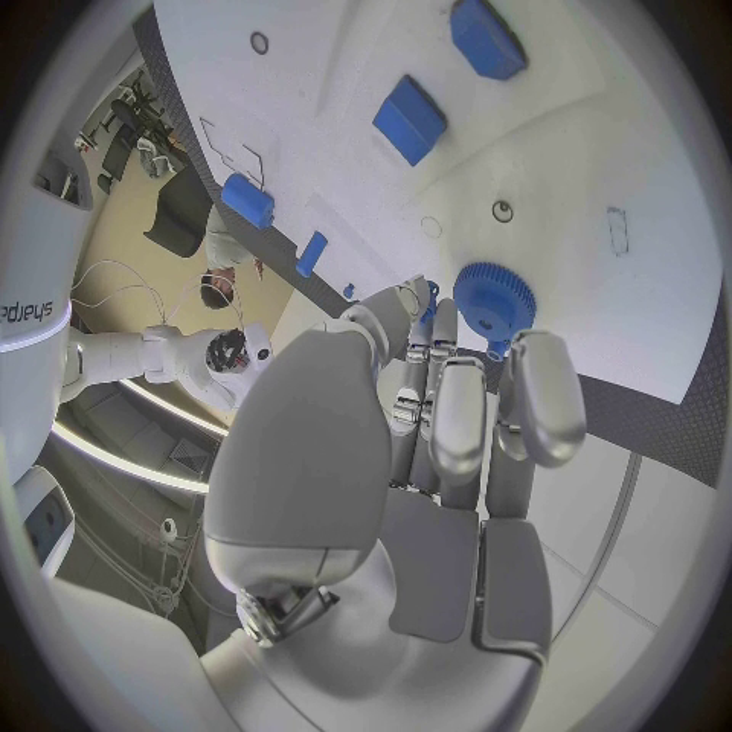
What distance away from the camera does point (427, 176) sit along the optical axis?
79mm

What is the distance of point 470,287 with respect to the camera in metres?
0.123

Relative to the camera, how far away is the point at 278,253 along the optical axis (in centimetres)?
40.5

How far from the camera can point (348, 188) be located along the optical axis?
0.125m

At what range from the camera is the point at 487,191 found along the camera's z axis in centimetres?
7.4

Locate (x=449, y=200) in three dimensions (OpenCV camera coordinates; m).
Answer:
(0.043, -0.071, 0.092)

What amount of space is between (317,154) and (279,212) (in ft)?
0.451

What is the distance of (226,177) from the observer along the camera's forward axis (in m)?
0.193

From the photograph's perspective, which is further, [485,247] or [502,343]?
[502,343]

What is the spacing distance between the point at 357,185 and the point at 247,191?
14.6 centimetres

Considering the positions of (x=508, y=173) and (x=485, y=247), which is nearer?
(x=508, y=173)

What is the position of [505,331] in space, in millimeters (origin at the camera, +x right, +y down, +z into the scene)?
(92, -19, 121)

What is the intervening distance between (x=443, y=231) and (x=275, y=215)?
0.741ft

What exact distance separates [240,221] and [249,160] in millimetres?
328

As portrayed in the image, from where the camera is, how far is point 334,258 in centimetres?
21.6

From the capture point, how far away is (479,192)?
0.253 ft

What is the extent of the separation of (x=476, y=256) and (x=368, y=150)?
0.082m

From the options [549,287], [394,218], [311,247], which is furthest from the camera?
[311,247]

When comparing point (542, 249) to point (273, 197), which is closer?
point (542, 249)

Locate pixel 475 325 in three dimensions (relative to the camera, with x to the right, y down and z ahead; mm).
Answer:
(76, -24, 136)

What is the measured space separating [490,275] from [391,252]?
3.37 inches

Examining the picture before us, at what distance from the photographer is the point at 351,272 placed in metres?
0.223

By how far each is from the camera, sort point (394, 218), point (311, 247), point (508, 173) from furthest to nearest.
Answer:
point (311, 247)
point (394, 218)
point (508, 173)
